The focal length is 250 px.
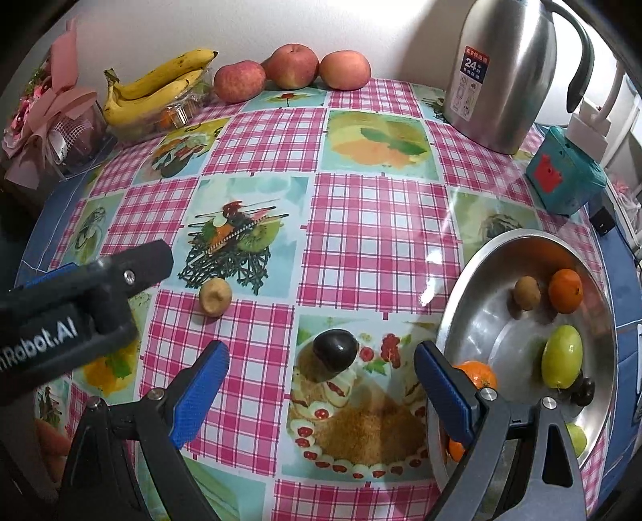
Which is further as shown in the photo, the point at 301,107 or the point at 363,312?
the point at 301,107

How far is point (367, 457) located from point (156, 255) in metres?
0.166

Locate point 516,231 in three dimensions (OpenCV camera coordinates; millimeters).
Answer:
(150, -34, 141)

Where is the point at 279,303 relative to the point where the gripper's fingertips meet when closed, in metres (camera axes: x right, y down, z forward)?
(-0.029, -0.017, 0.038)

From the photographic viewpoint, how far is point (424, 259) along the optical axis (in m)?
0.173

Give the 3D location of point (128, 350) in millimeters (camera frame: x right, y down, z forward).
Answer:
(-166, 65, 158)

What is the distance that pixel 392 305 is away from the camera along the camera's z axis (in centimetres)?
16.2

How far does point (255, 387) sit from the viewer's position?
0.481 ft

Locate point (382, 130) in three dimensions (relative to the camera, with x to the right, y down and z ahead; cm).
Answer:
(6.8, -16.0, 23.1)

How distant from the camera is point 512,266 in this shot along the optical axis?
6.03 inches

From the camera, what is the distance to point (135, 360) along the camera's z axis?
0.507 feet

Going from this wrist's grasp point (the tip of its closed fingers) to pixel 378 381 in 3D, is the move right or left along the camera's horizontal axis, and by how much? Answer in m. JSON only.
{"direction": "right", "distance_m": 0.036}

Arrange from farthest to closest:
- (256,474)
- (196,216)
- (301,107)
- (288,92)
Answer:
(288,92) → (301,107) → (196,216) → (256,474)

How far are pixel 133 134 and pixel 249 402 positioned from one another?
0.429m

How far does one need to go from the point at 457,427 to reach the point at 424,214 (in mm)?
167

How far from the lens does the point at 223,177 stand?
0.219 metres

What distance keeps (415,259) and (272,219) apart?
11.6cm

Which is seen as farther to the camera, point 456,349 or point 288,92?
point 288,92

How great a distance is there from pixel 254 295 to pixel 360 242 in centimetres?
8.7

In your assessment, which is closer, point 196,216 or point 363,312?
point 363,312

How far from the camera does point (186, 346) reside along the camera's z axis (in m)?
0.159

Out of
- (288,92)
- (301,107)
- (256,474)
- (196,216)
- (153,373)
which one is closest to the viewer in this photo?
(256,474)

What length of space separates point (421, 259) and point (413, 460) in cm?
14.5

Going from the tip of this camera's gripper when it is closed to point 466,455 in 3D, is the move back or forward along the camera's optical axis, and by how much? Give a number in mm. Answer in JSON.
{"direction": "back", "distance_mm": 84}

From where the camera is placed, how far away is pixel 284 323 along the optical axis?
6.40 inches

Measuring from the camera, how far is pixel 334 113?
24.9 centimetres

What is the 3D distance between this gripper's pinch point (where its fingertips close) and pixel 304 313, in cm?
3.8
